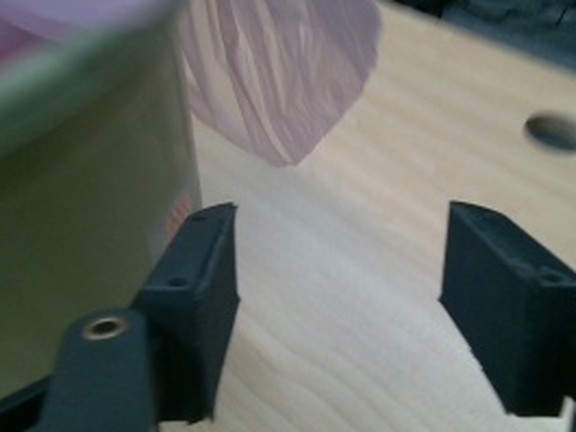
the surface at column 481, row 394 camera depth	24.1 cm
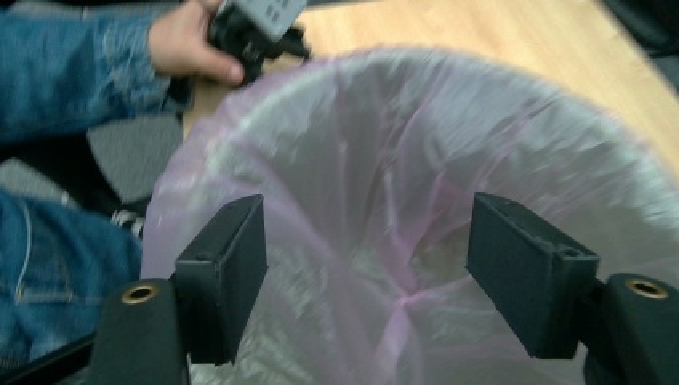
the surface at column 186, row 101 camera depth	40.5 cm
